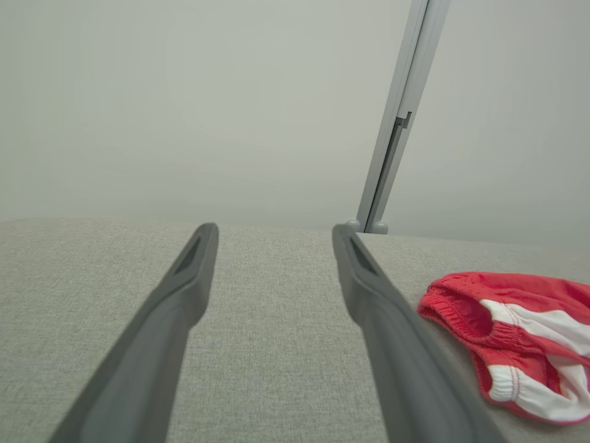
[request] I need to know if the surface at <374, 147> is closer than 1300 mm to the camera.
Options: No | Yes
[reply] Yes
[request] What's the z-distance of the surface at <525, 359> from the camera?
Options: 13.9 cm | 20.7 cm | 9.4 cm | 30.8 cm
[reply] 20.7 cm
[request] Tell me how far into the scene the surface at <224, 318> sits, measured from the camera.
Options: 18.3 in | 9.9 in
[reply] 9.9 in
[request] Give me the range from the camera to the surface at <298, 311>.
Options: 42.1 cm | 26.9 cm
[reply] 26.9 cm
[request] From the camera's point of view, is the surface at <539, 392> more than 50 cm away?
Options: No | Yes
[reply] No
